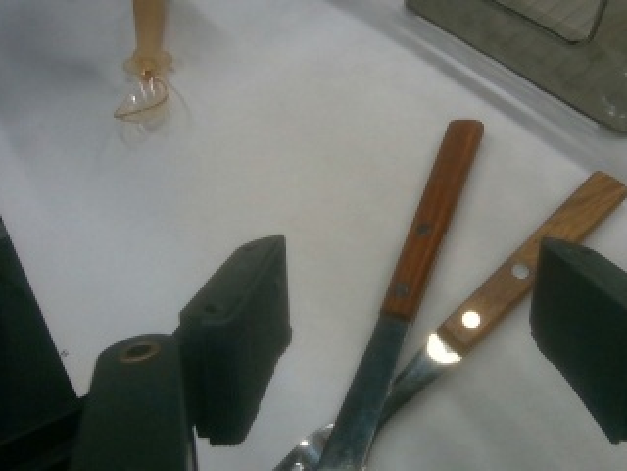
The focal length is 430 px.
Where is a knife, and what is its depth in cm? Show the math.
Pixel: (355, 424)
Edges: (387, 291), (419, 302)
Size in pixels = √((419 − 387)² + (302 − 291)²) = 34 px
Actual size ≈ 1.2 cm
Depth = focal length × actual size / size in pixels = 430 × 1.2 / 34 = 15.2 cm
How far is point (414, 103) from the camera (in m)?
0.216
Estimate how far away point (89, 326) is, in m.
0.175
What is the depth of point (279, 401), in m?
0.154
